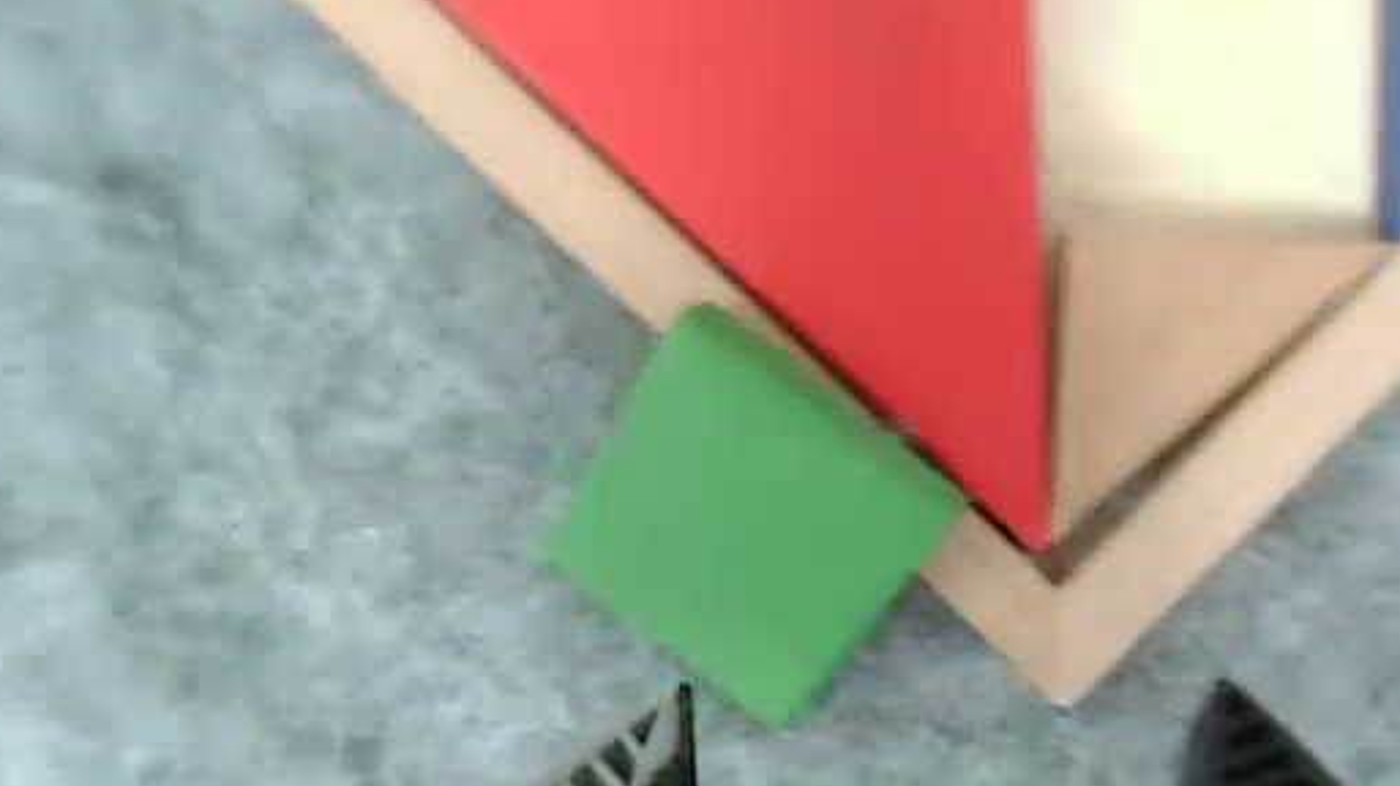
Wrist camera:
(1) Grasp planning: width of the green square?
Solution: about 3.4 cm
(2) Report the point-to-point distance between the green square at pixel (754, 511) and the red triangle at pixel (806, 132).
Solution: about 3.9 cm
